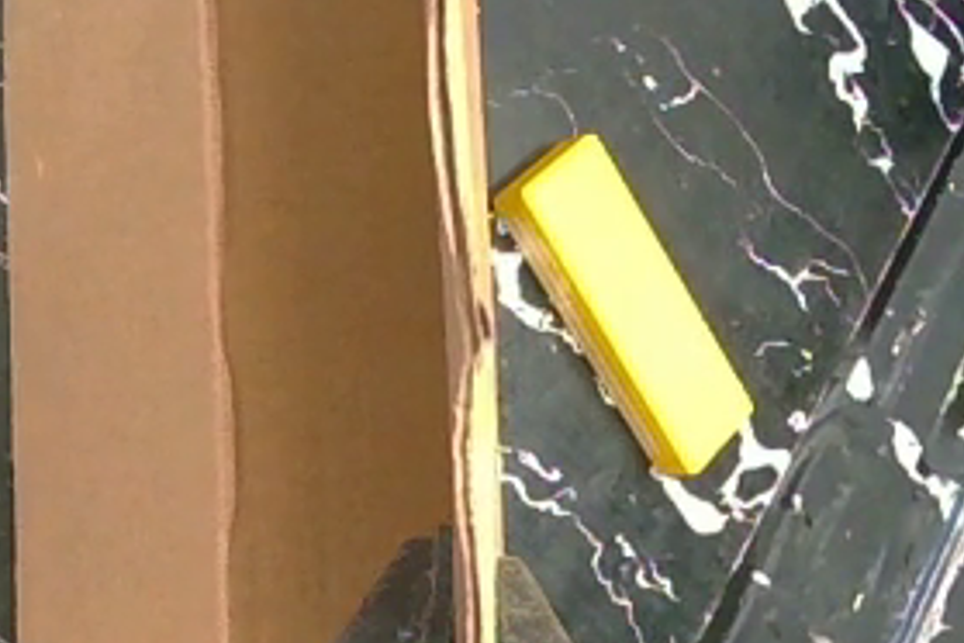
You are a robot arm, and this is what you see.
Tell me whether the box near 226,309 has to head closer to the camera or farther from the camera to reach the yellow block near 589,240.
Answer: farther
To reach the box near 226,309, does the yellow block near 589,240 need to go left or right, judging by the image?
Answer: left
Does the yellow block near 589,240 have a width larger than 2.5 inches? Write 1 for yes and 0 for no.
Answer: 0
